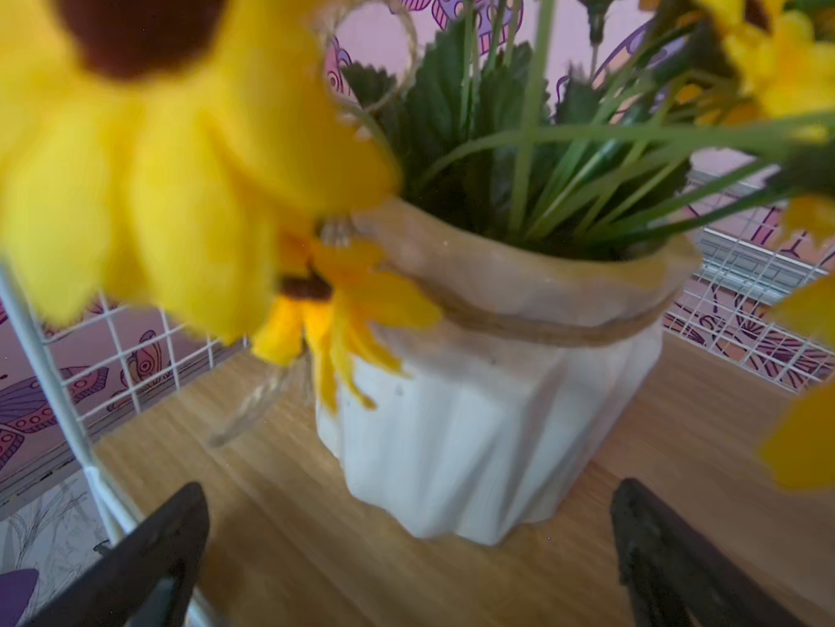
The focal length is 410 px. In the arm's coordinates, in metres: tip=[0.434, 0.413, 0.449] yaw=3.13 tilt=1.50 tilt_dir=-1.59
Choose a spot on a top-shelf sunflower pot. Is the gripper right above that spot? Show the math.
Top-shelf sunflower pot: at (487, 437)
Going straight down, the gripper lands at: (412, 506)
Gap right in the image ≈ 0.012 m
Gap up in the image ≈ -0.002 m
Image right, in the arm's axes = (cos(yaw), sin(yaw)) = (cos(3.13), sin(3.13)) = (-1.000, 0.012)
Image up, in the arm's axes = (-sin(yaw), cos(yaw)) = (-0.012, -1.000)
Move = gap right · image right + gap up · image up = 0.012 · (-1.000, 0.012) + (-0.002) · (-0.012, -1.000) = (-0.012, 0.002) m
Goal = tip + move = (0.434, 0.413) + (-0.012, 0.002) = (0.422, 0.415) m
Length of the move = √((-0.012)² + 0.002²) = 0.012 m
Lined up (within 0.02 m)? 0.012 < 0.02, so yes
